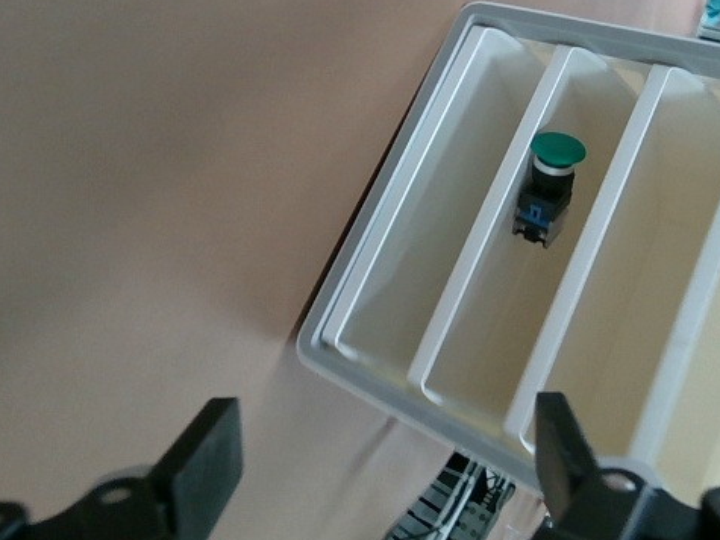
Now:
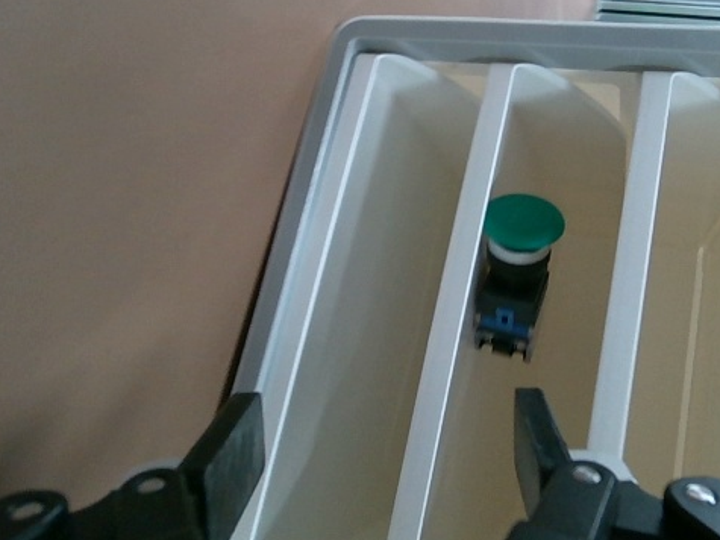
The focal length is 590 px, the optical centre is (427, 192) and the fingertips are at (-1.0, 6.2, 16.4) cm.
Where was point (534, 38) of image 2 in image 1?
[591, 32]
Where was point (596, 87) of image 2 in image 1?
[627, 72]
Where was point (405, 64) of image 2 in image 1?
[503, 37]
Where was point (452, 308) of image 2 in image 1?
[498, 195]
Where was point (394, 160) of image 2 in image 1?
[482, 103]
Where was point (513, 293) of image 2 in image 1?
[544, 196]
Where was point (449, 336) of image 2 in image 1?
[492, 213]
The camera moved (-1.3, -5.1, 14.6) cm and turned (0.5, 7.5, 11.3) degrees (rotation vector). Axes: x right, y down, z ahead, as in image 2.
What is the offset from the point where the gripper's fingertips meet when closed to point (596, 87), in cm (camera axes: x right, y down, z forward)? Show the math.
Same point in image 1: (627, 72)
Lens distortion: small
Corrected for the turn = (627, 72) rotated by (-0.5, -7.5, -11.3) degrees = (519, 53)
Parallax in x = 519 − 596 = -77 px
Pixels from centre = 519 − 427 = 92 px
Depth = (focal length × move right − pixels from centre × move ahead) ÷ parallax = (590 × (-1.3) − 92 × 14.6) ÷ (-77) = (-767 − 1343.2) ÷ (-77) = -2110.2 ÷ (-77) = 27.4 cm
Right of the camera = (x − centre x) × depth ÷ focal length = (596 − 427) × 27.4 ÷ 590 = 7.8 cm
Down from the camera = (y − centre y) × depth ÷ focal length = (87 − 192) × 27.4 ÷ 590 = -4.9 cm
From the fingertips = (right, down, depth) − fingertips = (7.8, -4.9, 27.4) − (-1.0, 6.2, 16.4) = (8.8, -11.1, 11.0) cm
Would the fingertips close on that exact spot? no
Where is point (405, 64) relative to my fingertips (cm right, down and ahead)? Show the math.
Same point in image 1: (503, 37)
Lens distortion: small, but the point shifts too little to triangulate reliably
Estimated depth ≈ 28.8 cm
Right of the camera = (x − centre x) × depth ÷ focal length = (405 − 427) × 28.8 ÷ 590 = -1.1 cm
Down from the camera = (y − centre y) × depth ÷ focal length = (64 − 192) × 28.8 ÷ 590 = -6.2 cm
From the fingertips = (right, down, depth) − fingertips = (-1.1, -6.2, 28.8) − (-1.0, 6.2, 16.4) = (-0.1, -12.4, 12.4) cm
Would the fingertips close on that exact spot? no
